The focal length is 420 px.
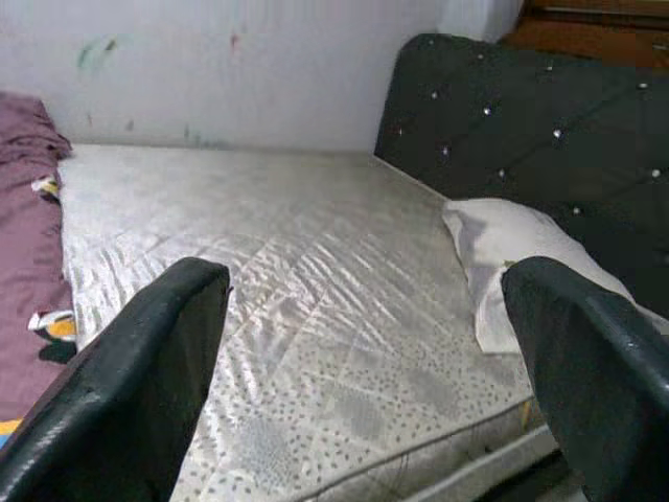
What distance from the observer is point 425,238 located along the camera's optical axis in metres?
1.215

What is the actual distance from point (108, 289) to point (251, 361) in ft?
0.978

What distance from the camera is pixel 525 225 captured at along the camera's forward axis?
101.1 centimetres

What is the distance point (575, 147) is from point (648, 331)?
1.343 meters

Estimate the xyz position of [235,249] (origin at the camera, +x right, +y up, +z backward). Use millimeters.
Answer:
(-221, -5, -947)

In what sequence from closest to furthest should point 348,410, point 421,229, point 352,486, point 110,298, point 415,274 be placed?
point 352,486
point 348,410
point 110,298
point 415,274
point 421,229

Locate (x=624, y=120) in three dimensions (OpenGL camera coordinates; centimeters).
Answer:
(75.5, 33.0, -110.7)

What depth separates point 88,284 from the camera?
73.9cm

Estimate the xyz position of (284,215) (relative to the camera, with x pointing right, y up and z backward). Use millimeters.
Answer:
(-137, 85, -1161)

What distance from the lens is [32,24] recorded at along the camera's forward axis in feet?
3.815

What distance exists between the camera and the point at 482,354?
0.794m

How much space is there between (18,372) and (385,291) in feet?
2.089

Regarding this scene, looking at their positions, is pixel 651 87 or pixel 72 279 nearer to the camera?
pixel 72 279

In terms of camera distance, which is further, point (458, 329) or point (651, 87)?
point (651, 87)

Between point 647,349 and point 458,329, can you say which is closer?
point 647,349

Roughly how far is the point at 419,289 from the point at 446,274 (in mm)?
128

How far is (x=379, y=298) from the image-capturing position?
0.886m

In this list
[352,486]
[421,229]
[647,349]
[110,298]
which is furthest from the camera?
[421,229]

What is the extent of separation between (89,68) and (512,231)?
4.209 ft

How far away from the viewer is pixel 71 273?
29.88 inches

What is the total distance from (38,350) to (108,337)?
63.0 centimetres

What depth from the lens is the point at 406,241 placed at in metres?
1.176

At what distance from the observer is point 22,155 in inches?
41.68
